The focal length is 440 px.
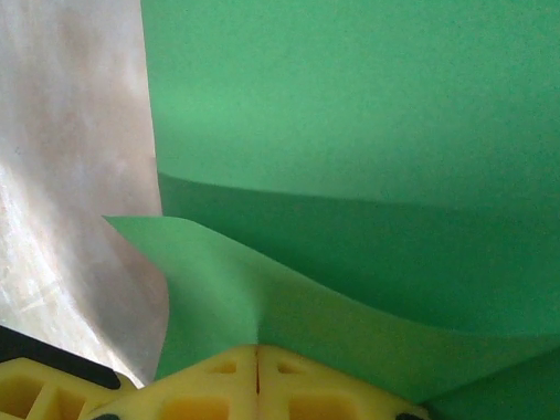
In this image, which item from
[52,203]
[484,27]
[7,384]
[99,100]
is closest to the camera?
[484,27]

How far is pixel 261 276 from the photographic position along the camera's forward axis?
8.4 centimetres

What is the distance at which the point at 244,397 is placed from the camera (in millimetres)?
69

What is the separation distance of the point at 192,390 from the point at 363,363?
29 millimetres

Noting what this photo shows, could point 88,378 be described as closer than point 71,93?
Yes

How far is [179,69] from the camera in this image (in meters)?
0.093

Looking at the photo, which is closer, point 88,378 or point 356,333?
point 356,333

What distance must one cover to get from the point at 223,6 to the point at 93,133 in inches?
2.82

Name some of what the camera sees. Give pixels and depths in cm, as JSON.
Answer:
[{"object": "paper", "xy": [365, 101], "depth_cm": 6.4}]

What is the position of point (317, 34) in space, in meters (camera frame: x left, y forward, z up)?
(-0.006, 0.067, 0.027)

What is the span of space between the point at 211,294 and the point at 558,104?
0.074 meters

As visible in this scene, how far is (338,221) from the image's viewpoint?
0.072 metres

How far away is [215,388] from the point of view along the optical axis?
7.2 cm

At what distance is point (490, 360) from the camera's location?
0.192 feet

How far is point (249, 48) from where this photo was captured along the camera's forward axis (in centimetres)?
7.7

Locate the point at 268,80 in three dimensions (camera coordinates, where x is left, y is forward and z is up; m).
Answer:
(0.002, 0.075, 0.023)

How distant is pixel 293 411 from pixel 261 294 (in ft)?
0.074

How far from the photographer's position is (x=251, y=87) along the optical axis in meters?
0.079
